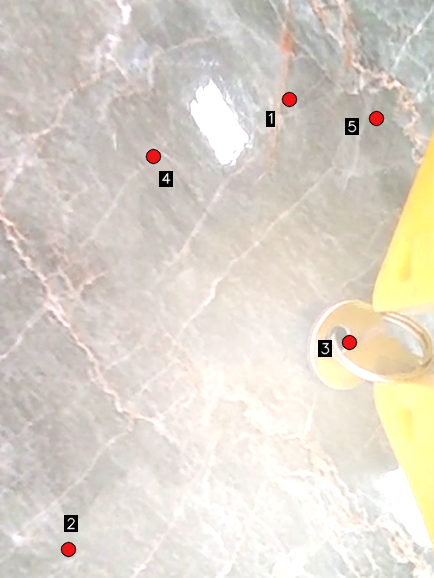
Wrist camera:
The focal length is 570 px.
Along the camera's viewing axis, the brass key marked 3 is nine centimetres out.
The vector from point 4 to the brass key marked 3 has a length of four centimetres.
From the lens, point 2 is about eight centimetres away.
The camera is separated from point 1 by nine centimetres.
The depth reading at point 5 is ten centimetres.
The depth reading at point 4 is eight centimetres.
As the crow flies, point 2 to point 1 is seven centimetres.
